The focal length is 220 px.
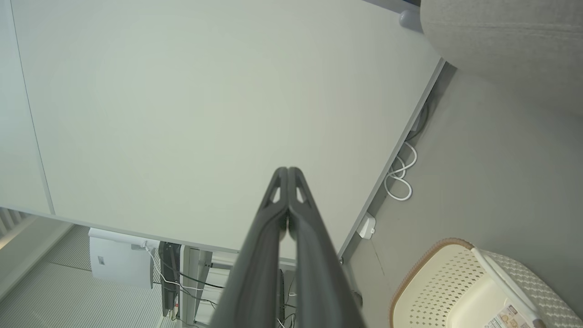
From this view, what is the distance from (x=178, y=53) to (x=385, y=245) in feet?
3.020

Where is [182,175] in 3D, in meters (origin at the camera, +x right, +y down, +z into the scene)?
(-0.374, 0.049, 0.777)

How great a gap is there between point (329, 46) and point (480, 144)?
460mm

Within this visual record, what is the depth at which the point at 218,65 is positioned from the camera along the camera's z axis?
61.5 cm

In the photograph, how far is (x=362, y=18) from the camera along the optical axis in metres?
0.575

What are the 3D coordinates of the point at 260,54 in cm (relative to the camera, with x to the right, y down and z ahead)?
(-8.0, -29.3, 60.7)

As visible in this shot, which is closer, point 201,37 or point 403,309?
point 403,309

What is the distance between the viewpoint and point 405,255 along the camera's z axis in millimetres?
714

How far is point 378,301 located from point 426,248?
0.299 m

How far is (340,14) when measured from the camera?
0.570m

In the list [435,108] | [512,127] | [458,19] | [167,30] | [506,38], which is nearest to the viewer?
[506,38]

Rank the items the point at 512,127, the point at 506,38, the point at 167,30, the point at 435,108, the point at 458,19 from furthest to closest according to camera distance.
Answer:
the point at 435,108 → the point at 167,30 → the point at 512,127 → the point at 458,19 → the point at 506,38

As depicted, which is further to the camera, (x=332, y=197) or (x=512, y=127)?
(x=332, y=197)

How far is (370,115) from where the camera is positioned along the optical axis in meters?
0.701

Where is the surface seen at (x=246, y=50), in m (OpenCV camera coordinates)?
(-0.119, -0.300, 0.601)

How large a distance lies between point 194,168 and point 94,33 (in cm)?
45.2

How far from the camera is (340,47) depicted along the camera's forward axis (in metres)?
0.606

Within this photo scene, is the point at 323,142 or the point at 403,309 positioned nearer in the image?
the point at 403,309

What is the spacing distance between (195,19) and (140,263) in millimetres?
1107

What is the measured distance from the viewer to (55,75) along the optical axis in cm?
59.1

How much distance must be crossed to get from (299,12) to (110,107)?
23.93 inches

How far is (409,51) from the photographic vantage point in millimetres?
618

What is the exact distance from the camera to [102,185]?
0.782m
